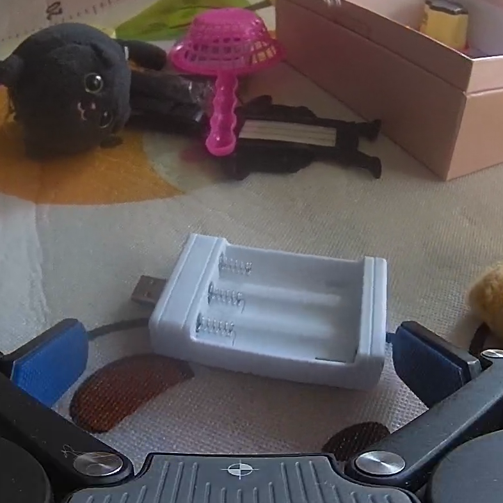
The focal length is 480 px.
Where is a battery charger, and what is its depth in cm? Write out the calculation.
Position in the image: (274, 317)
Edges: (159, 296), (385, 326)
Size in pixels = sqrt((385 - 159)**2 + (326 - 296)**2) = 228 px
Actual size ~ 7.1 cm
Depth = focal length * actual size / size in pixels = 480 * 7.1 / 228 = 14.9 cm
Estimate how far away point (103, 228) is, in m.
0.213
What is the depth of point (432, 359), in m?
0.109
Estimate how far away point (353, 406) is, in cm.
14.0
